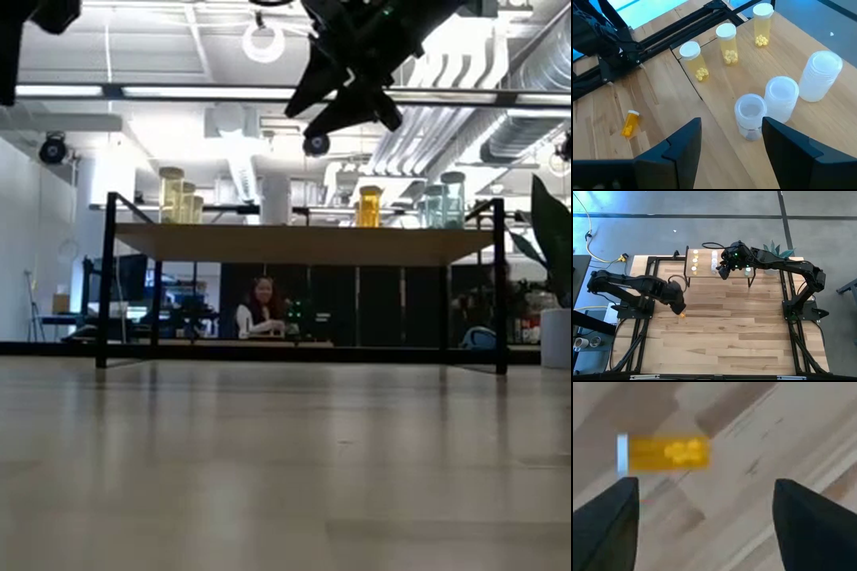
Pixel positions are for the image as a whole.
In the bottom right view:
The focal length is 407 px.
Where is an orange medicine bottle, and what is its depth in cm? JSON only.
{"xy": [665, 453], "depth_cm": 29.4}
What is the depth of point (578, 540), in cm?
7.0
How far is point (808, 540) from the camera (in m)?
0.084
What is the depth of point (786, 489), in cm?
9.8
